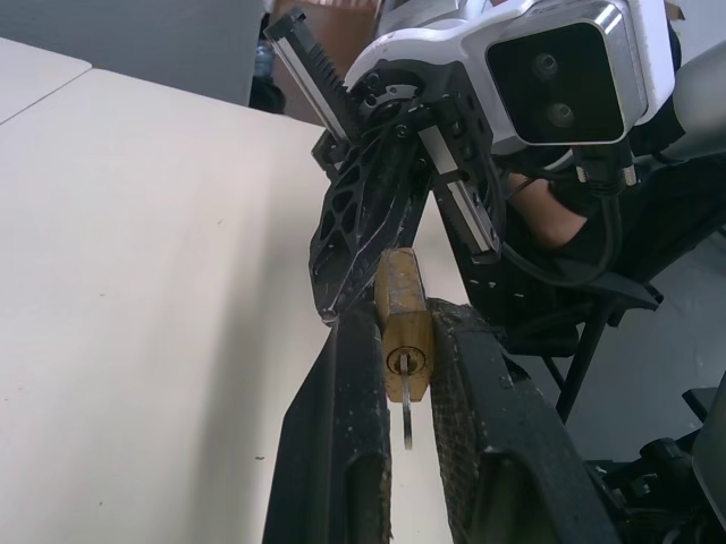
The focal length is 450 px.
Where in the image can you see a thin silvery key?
[405,416]

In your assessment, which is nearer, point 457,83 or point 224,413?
point 457,83

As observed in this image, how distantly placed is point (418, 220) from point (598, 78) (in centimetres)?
6.5

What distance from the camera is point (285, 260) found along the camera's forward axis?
0.322 m

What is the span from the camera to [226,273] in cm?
29.1

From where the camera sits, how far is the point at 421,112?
0.141 metres

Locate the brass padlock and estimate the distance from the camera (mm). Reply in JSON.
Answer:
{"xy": [403, 324], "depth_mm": 87}

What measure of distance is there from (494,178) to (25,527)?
0.690 feet

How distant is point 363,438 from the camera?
5.9cm

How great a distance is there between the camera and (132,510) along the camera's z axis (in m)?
0.174

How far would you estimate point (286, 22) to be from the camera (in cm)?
13.2

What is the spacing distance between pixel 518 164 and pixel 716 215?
882mm

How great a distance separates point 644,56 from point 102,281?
27.2 centimetres

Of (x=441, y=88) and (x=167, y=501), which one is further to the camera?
(x=167, y=501)

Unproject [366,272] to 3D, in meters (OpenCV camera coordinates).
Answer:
(0.001, 0.000, 0.122)

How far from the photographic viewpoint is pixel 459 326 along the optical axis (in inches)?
3.17

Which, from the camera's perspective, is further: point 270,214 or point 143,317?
point 270,214

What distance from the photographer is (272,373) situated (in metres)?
0.242

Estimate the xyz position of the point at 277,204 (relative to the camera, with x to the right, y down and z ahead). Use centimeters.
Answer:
(-7.1, -5.8, 37.4)
